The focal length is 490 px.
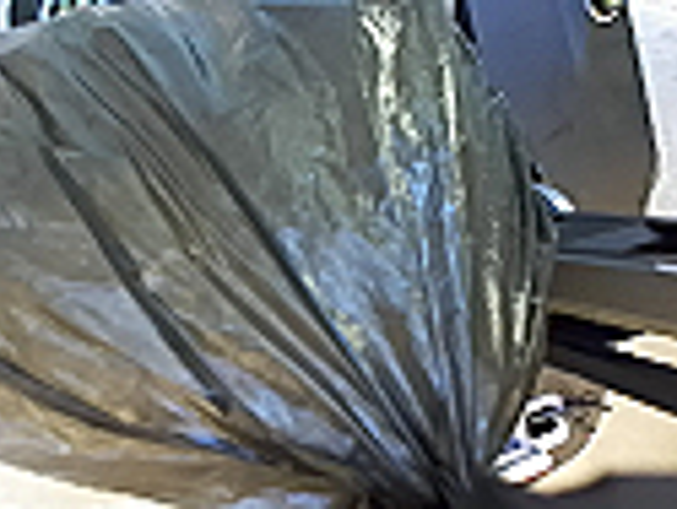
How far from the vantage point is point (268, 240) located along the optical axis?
0.441 feet

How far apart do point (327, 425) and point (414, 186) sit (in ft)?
0.223

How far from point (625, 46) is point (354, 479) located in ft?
2.099

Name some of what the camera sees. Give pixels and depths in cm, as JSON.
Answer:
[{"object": "trash bag", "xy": [284, 257], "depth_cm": 13.3}]

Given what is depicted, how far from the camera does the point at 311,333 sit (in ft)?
0.417

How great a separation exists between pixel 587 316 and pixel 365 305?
12.2 centimetres

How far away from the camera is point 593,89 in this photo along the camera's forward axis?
56.5 centimetres

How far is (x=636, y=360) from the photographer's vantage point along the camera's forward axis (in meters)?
0.192

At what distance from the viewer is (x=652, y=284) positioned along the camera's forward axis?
0.585 feet

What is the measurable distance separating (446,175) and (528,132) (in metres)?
0.440

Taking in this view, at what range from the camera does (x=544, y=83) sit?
0.542 m

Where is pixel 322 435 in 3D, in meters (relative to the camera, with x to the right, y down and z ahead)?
(-0.004, 0.046, 0.125)

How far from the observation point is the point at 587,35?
56.3cm

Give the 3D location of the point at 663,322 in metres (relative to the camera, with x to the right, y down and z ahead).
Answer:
(0.117, 0.024, 0.179)

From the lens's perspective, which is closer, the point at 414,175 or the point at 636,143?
the point at 414,175

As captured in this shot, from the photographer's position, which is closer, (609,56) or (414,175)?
(414,175)

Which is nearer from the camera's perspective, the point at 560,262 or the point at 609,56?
the point at 560,262

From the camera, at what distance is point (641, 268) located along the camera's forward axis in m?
0.182
